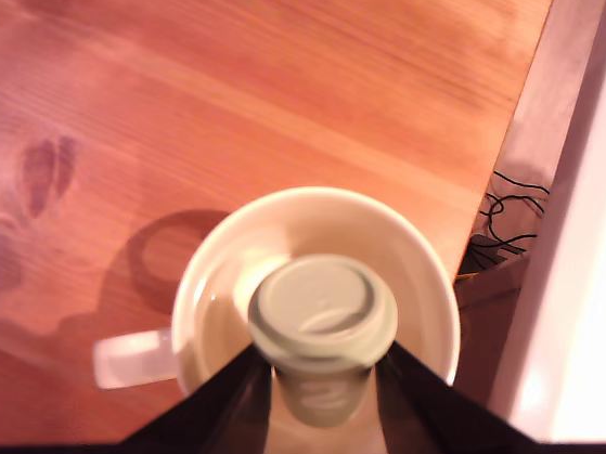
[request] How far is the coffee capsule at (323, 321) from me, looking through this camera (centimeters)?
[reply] approximately 10.6 centimeters
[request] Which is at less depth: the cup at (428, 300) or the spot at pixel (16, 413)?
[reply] the cup at (428, 300)
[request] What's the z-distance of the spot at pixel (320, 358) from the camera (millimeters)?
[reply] approximately 101 millimeters
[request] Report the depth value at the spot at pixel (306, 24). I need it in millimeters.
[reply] approximately 244 millimeters
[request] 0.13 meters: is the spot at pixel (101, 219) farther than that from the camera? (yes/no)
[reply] yes
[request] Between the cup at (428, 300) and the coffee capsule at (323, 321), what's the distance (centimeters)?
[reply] approximately 5.4 centimeters
